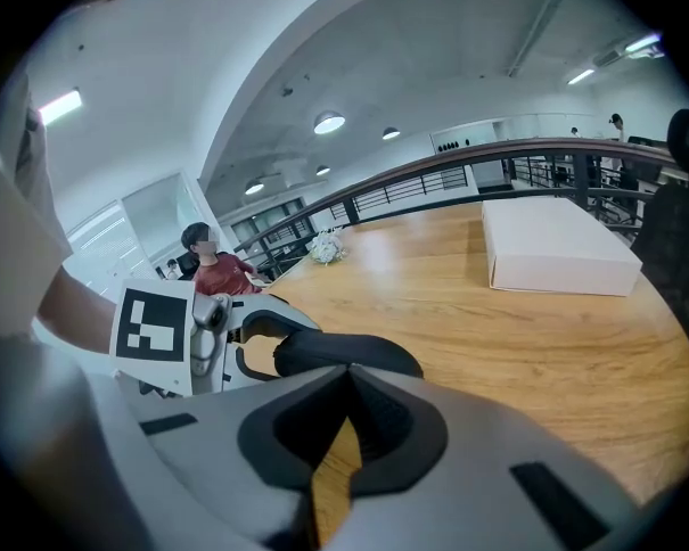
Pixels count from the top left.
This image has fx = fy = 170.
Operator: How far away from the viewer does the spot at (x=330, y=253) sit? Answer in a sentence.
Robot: The spot at (x=330, y=253) lies at roughly 0.547 m from the camera.
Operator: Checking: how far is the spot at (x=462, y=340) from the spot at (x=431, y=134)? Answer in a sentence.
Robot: The 3D distance between the spot at (x=462, y=340) and the spot at (x=431, y=134) comes to 6.345 m.
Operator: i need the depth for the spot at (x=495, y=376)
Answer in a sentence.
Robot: The spot at (x=495, y=376) has a depth from the camera of 0.119 m.
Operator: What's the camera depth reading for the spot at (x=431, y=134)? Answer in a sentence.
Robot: From the look of it, the spot at (x=431, y=134) is 4.053 m from the camera.
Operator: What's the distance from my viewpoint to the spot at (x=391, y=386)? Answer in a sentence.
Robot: Looking through the camera, the spot at (x=391, y=386) is about 0.072 m away.
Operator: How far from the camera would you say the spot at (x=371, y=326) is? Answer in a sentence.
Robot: Measured from the camera, the spot at (x=371, y=326) is 0.253 m away.
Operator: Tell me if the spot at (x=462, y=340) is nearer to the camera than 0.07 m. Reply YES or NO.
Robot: NO.
